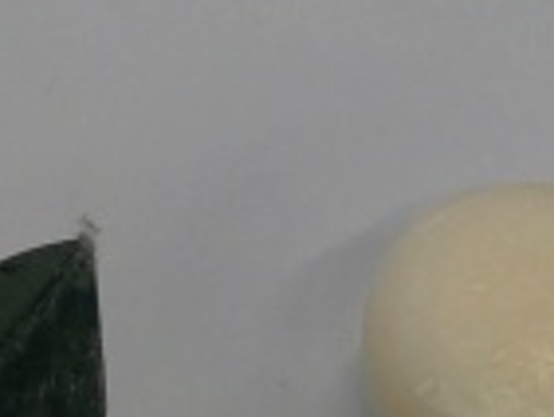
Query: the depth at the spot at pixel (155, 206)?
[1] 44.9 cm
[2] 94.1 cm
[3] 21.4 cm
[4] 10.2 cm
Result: 3
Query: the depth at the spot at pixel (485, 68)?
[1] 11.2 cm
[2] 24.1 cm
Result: 2
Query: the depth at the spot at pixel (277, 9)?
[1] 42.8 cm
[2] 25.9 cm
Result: 2
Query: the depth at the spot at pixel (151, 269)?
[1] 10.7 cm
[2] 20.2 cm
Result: 2
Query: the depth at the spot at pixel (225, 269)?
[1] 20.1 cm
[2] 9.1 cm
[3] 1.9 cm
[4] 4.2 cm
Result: 1
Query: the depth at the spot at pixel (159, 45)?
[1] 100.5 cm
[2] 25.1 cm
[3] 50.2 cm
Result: 2
